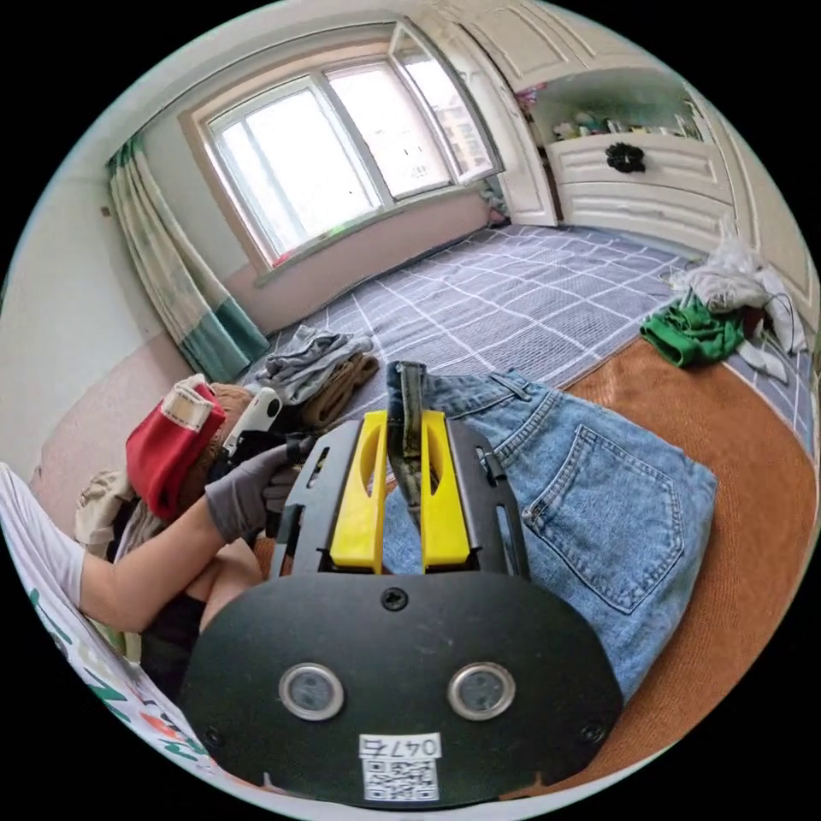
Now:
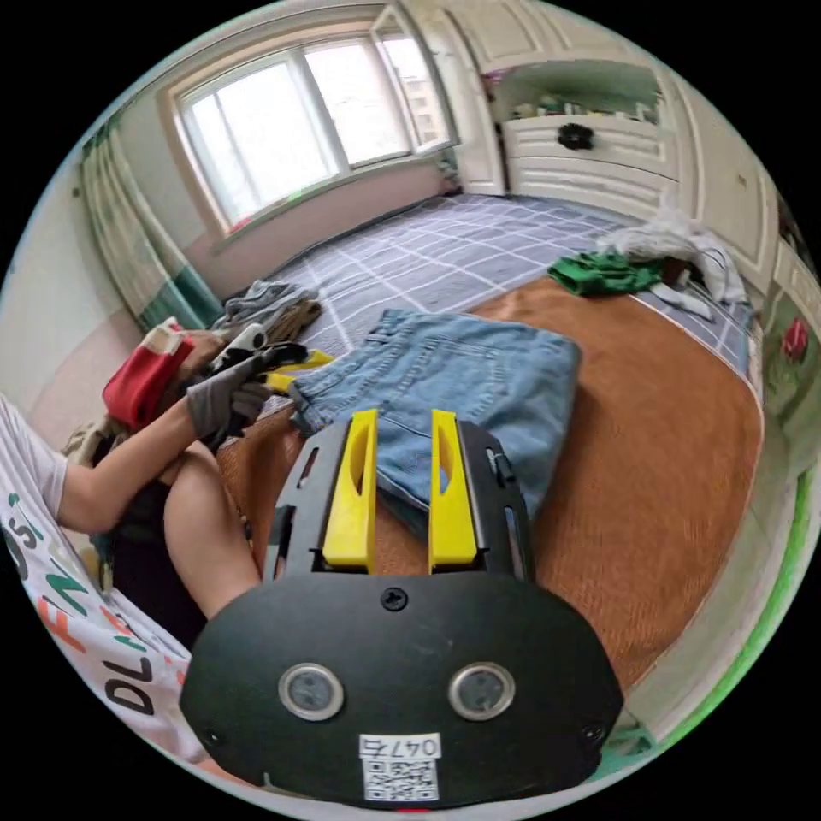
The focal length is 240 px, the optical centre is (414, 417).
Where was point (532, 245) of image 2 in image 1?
[607, 289]
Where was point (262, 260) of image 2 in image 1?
[309, 294]
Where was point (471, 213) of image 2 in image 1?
[526, 247]
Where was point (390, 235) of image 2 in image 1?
[443, 273]
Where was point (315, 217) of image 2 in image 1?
[362, 251]
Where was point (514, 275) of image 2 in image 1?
[603, 335]
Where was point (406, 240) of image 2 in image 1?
[463, 280]
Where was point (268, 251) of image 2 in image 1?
[314, 285]
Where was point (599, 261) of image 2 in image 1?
[689, 317]
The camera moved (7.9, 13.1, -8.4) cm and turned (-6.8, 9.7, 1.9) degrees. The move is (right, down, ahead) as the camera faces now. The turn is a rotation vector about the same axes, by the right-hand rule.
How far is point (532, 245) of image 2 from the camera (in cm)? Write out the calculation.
Match in image 1: (607, 289)
Lens distortion: too large to triangulate
Depth by eye ≈ 67.5 cm
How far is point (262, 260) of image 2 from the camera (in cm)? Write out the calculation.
Match in image 1: (309, 294)
Lens distortion: too large to triangulate
Depth by eye ≈ 127.6 cm
